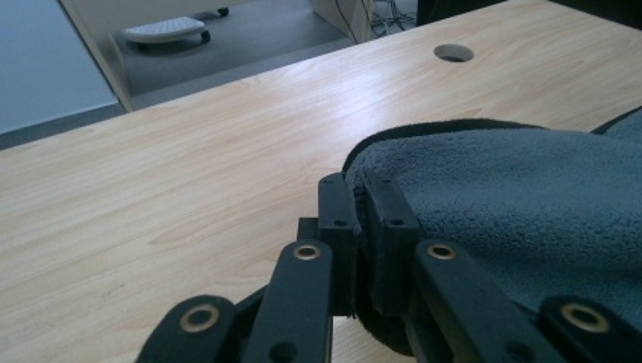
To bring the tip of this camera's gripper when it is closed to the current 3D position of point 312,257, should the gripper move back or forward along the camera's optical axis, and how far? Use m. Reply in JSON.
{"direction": "back", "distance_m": 0.044}

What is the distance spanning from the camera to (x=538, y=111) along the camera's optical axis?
329 mm

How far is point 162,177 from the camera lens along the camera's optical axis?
0.285 meters

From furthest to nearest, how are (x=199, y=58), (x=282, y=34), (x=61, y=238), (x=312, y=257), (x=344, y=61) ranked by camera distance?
1. (x=282, y=34)
2. (x=199, y=58)
3. (x=344, y=61)
4. (x=61, y=238)
5. (x=312, y=257)

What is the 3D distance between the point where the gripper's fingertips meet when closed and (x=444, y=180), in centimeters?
3.5

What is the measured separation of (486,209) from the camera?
3.98 inches

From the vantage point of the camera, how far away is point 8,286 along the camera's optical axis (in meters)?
0.221

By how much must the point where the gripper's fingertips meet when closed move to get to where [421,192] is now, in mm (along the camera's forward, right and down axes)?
(1, 25, -4)

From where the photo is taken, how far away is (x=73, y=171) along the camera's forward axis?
11.55 inches

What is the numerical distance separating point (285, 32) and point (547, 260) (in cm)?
192.4

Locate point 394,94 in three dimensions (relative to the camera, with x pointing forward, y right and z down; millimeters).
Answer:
(357, 79, -95)

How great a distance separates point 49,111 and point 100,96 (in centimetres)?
18.0

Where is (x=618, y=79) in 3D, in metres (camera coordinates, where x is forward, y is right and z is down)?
(0.363, 0.330, -0.114)

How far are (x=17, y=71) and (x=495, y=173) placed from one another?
4.906 ft

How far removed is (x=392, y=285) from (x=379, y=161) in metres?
0.051

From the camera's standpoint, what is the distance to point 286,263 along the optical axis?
0.221 ft

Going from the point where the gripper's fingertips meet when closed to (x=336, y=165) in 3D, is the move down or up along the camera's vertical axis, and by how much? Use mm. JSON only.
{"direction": "up", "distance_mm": 21}

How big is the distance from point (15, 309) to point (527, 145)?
0.304 meters

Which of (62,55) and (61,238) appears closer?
(61,238)

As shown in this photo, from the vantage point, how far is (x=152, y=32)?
161.2 centimetres

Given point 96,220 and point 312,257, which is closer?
point 312,257

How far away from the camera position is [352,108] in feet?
1.124

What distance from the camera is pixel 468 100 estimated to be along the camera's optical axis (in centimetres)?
34.5

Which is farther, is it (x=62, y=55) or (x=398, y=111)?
(x=62, y=55)

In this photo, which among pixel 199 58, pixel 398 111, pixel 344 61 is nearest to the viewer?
pixel 398 111

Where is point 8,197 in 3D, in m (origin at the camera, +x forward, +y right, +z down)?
(0.276, -0.265, 0.013)

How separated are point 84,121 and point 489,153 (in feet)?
5.063
